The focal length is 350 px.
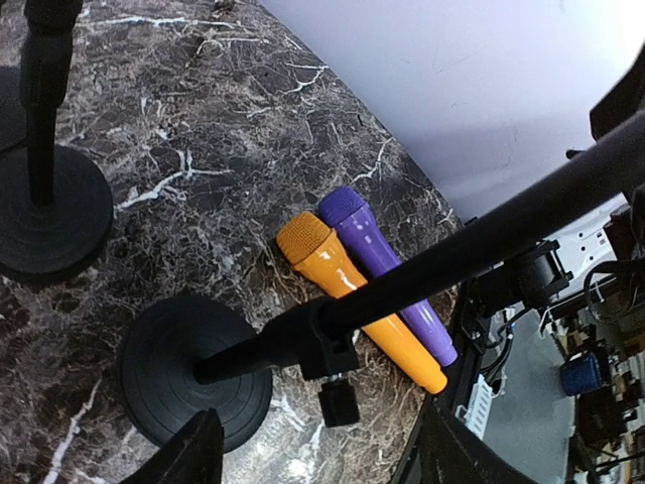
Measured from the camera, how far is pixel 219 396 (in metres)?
0.20

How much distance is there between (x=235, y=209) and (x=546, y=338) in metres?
0.72

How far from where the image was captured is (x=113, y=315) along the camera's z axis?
0.660 ft

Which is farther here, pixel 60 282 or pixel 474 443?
pixel 60 282

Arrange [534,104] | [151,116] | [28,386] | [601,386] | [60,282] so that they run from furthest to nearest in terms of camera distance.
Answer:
[601,386], [534,104], [151,116], [60,282], [28,386]

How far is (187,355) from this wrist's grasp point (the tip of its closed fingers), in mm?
142

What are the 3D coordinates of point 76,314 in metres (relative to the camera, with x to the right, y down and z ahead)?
(-0.155, 0.046, 0.185)

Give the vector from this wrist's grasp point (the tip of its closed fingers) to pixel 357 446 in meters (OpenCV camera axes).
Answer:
(0.035, 0.121, 0.170)

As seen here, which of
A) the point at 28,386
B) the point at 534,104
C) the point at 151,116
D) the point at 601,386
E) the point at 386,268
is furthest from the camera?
the point at 601,386

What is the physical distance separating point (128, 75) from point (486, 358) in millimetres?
582

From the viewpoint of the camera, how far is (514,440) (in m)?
0.40

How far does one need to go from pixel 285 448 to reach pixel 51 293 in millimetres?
198

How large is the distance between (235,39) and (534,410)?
780mm

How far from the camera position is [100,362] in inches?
7.15

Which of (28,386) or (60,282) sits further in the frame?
(60,282)

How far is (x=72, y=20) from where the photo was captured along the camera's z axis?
3.68 inches

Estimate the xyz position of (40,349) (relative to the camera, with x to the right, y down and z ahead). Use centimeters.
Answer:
(-16.9, 6.5, 16.0)

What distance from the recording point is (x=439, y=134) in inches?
24.02

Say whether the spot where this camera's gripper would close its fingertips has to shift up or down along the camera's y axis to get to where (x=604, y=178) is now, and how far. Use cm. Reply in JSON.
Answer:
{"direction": "up", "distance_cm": 6.7}

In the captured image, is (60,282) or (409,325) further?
(409,325)

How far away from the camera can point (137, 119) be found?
0.28 m

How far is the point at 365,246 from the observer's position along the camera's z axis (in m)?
0.34

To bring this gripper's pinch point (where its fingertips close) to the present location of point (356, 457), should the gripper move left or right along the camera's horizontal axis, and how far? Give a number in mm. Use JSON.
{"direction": "right", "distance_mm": 33}

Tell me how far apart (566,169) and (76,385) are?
24.9 cm

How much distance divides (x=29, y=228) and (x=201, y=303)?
131 millimetres

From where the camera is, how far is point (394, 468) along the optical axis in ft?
0.89

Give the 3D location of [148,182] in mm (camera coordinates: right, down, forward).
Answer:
(-137, -51, 261)
